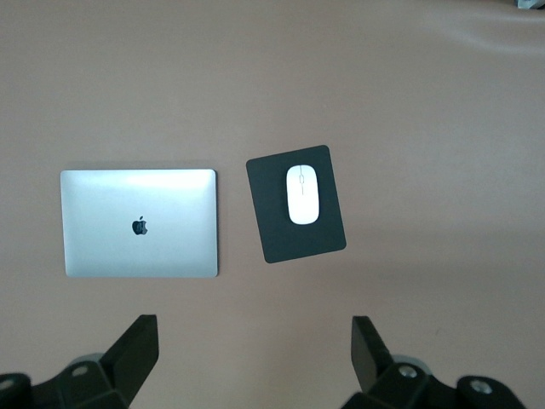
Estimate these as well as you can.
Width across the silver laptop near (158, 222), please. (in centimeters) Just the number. 20.9
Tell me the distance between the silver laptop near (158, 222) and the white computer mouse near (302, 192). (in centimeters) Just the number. 28.6
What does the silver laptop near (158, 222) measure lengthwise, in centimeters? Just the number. 30.5
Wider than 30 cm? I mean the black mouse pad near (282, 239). No
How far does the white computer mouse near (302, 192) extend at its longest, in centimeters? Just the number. 11.5
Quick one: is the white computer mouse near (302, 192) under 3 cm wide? No
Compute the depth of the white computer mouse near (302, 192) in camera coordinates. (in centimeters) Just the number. 63.3
